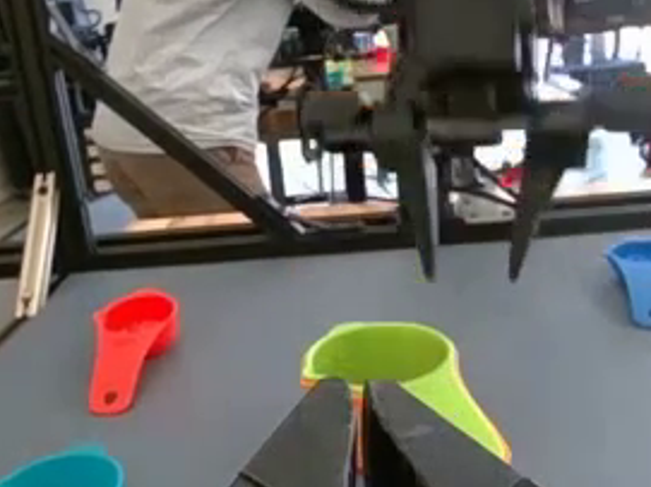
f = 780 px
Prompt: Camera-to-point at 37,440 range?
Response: 483 millimeters.

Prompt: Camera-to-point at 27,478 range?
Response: 391 millimeters.

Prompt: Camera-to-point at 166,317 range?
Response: 597 millimeters.

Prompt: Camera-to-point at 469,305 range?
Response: 641 millimeters.

